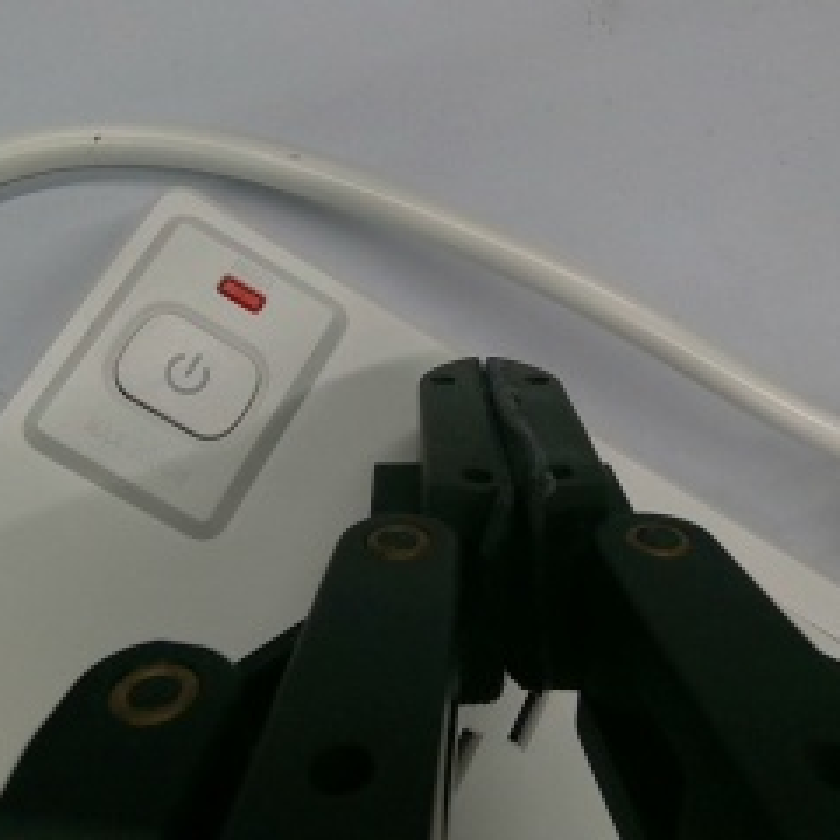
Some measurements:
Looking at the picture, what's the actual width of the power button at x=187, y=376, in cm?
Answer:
1.8
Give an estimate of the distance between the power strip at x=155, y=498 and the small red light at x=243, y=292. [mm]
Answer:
31
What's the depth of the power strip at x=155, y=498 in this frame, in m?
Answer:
0.099
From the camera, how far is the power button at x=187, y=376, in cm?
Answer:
10.3
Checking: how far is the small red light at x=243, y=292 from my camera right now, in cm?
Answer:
10.7
